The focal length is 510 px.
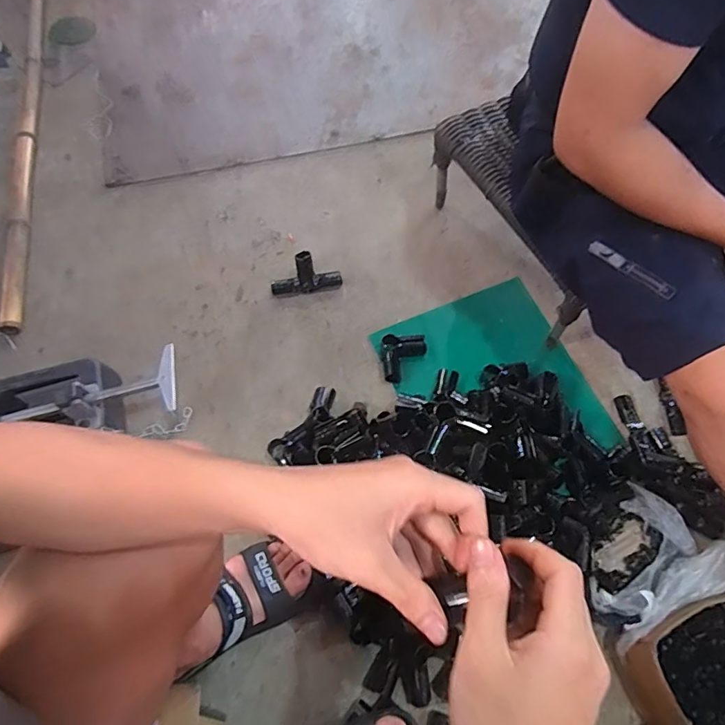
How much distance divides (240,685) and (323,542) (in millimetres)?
550

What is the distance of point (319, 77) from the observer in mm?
1216

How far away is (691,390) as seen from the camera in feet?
1.86

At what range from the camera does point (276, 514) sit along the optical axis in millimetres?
317

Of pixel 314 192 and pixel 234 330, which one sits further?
pixel 314 192

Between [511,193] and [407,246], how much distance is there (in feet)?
0.88

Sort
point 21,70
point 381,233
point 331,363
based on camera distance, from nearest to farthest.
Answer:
1. point 331,363
2. point 381,233
3. point 21,70

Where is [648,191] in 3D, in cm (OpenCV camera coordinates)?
(33.6, -20.0, 57.2)

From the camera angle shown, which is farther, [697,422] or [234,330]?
[234,330]

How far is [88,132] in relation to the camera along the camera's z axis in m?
1.13

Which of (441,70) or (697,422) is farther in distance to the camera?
(441,70)

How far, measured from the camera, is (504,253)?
1003 mm

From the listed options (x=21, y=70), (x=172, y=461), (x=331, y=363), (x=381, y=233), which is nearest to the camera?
(x=172, y=461)

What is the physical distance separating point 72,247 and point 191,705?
0.80 metres

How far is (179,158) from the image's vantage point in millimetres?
1086

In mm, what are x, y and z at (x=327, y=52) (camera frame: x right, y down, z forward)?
(-82, -759, 1252)

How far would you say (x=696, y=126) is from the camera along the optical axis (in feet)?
2.00

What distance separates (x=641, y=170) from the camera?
22.04 inches

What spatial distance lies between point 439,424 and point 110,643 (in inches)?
18.54

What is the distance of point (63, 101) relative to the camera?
1.16 m

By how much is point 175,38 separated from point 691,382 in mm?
1331

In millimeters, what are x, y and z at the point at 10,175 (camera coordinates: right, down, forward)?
(-672, -360, 1039)

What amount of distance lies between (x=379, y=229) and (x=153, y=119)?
0.56m
